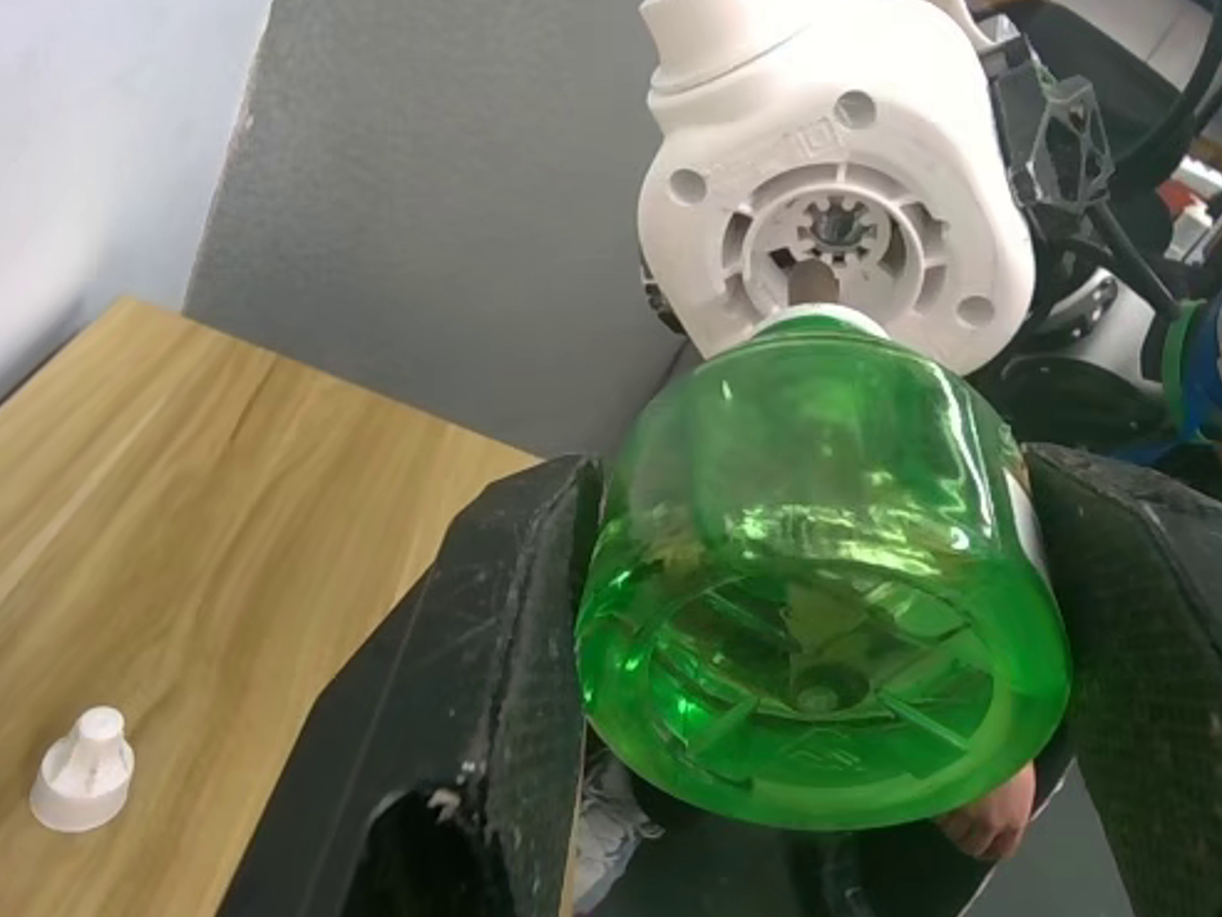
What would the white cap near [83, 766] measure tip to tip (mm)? Somewhere around 42 mm.
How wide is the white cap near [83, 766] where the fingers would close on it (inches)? Approximately 1.0 in.
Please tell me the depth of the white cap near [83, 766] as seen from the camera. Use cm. The camera is 30.8 cm from the white cap near [83, 766].
